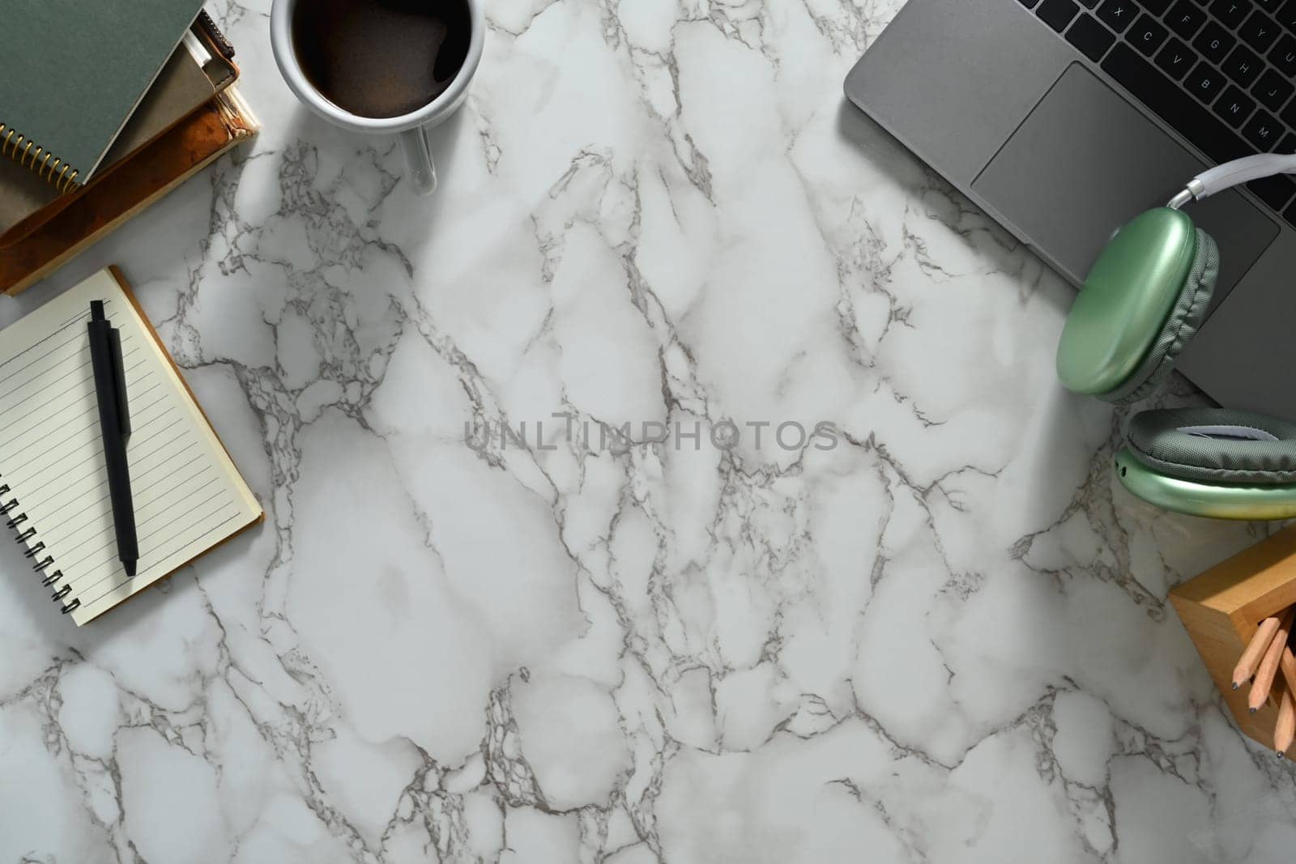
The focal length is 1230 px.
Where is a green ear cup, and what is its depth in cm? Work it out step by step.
Position in the image: (1138, 306)
Edges: (1086, 394), (1190, 220)
Size in the image = sqrt((1190 - 1086)^2 + (394 - 220)^2) = 203 px
Real size: about 9.6 cm
Depth = focal length * real size / size in the image = 1230 * 9.6 / 203 = 58.2 cm
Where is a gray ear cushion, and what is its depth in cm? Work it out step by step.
Position in the image: (1174, 325)
Edges: (1129, 402), (1218, 248)
Size in the image = sqrt((1218 - 1129)^2 + (402 - 248)^2) = 178 px
Real size: about 8.4 cm
Depth = focal length * real size / size in the image = 1230 * 8.4 / 178 = 58.0 cm
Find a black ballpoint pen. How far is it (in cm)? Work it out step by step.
Position in the image: (113, 427)
Edges: (100, 300), (131, 576)
Size in the image = sqrt((131 - 100)^2 + (576 - 300)^2) = 278 px
Real size: about 14.2 cm
Depth = focal length * real size / size in the image = 1230 * 14.2 / 278 = 62.8 cm
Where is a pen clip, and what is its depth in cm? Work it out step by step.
Position in the image: (120, 381)
Edges: (113, 328), (125, 436)
Size in the image = sqrt((125 - 113)^2 + (436 - 328)^2) = 109 px
Real size: about 5.6 cm
Depth = focal length * real size / size in the image = 1230 * 5.6 / 109 = 63.2 cm
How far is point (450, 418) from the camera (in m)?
0.66
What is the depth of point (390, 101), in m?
0.57
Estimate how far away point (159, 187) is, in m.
0.63
